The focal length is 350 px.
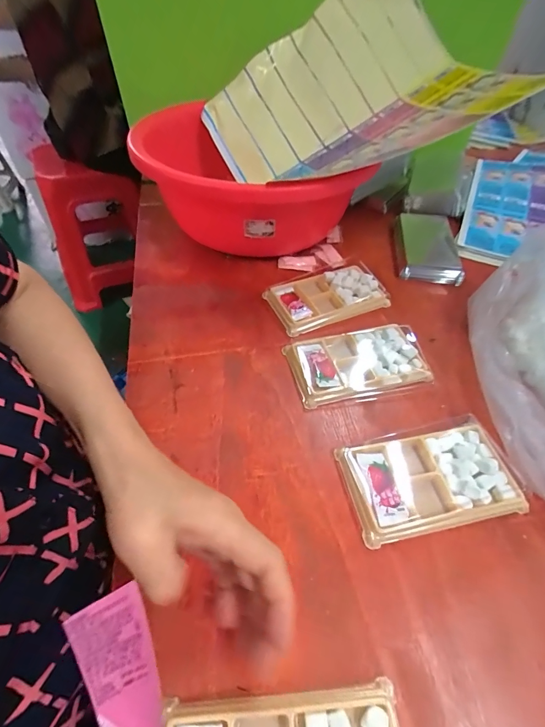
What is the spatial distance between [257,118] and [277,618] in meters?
0.591

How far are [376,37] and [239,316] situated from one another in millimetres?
402

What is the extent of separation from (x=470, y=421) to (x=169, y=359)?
297mm

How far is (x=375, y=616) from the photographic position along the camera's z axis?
9.28 inches

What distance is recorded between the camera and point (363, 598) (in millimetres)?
242

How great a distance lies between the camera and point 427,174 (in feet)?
1.870

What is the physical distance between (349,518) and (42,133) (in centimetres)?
167.5

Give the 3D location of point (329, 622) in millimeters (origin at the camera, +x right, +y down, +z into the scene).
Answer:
(38, 171, 232)

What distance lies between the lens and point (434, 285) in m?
0.447

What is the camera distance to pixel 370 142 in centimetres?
42.2

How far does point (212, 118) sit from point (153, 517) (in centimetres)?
56.1

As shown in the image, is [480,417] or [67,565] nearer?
[67,565]

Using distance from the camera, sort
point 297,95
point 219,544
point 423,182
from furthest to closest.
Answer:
point 423,182, point 297,95, point 219,544

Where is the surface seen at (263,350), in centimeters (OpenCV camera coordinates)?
(-1.0, -1.4, 38.1)

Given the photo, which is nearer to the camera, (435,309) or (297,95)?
(435,309)

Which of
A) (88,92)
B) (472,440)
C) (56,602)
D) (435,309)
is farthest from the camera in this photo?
(88,92)

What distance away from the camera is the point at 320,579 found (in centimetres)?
24.7

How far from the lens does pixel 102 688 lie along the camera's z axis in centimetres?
13.8

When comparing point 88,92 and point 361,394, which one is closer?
point 361,394

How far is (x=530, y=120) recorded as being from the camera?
69.0cm

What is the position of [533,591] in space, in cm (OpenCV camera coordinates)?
(18.1, 15.9, 24.3)

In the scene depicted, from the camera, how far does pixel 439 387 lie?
34.7 cm

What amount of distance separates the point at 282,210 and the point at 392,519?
31.3 centimetres
